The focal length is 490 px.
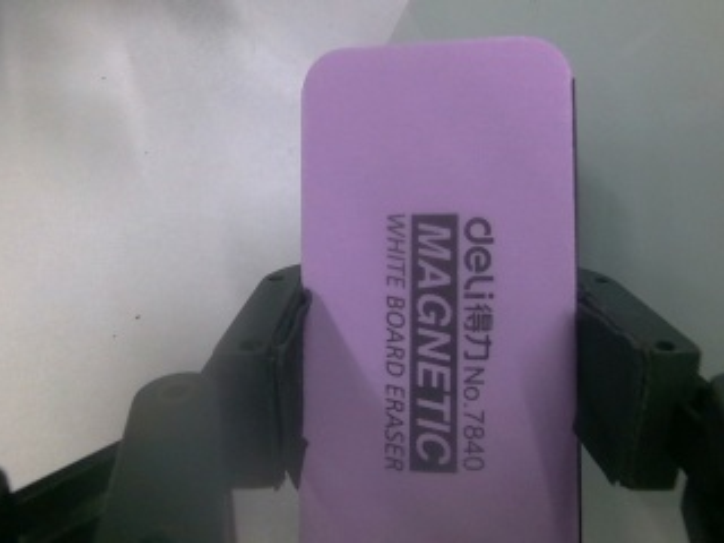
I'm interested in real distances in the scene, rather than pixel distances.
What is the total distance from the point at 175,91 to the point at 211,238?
0.260 feet

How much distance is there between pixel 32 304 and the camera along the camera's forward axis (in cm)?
15.9

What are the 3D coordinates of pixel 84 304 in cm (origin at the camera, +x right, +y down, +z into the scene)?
(-8.8, 1.0, 16.0)

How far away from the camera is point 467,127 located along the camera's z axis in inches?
3.11

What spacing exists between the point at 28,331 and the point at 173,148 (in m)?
0.083

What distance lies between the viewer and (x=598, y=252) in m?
0.108

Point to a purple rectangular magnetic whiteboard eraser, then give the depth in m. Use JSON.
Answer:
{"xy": [435, 272], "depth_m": 0.079}

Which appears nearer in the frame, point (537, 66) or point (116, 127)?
point (537, 66)

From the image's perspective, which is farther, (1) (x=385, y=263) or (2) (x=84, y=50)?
(2) (x=84, y=50)

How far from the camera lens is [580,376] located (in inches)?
3.05

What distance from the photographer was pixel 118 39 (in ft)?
0.746

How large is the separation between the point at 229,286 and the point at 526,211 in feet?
0.374

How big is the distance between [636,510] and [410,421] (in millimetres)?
53

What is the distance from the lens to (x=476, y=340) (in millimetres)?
78

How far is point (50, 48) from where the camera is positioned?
0.221 meters

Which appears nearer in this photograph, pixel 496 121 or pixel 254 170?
pixel 496 121

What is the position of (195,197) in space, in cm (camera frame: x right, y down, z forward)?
(-6.1, -2.7, 18.4)

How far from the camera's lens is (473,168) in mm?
78
